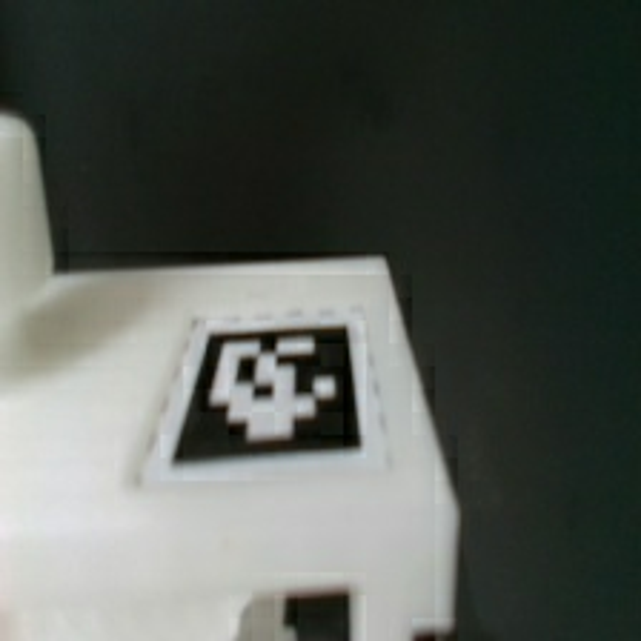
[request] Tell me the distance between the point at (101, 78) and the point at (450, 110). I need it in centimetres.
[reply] Approx. 9.4 cm
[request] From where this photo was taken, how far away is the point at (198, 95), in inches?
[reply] Approx. 4.8 in
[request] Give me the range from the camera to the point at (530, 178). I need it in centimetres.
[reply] Approx. 12.9 cm
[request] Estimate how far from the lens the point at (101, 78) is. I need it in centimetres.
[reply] Approx. 12.0 cm
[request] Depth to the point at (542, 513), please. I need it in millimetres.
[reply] Approx. 154 mm
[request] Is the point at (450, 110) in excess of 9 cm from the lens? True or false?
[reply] True
